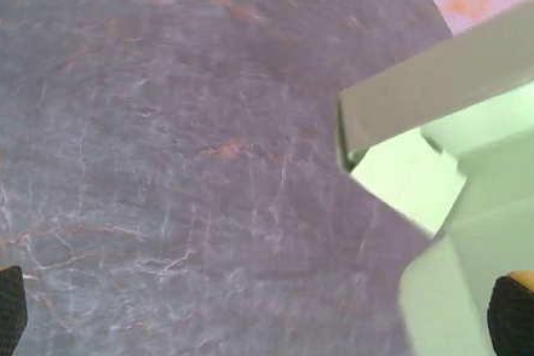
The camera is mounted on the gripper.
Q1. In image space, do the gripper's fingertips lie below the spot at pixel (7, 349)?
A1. No.

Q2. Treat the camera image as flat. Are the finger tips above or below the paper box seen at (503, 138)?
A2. Below.

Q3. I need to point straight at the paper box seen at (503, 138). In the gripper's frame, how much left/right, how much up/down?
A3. 13.4 centimetres to the right, 5.3 centimetres down.

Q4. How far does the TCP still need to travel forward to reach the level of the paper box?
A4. 16.2 centimetres.

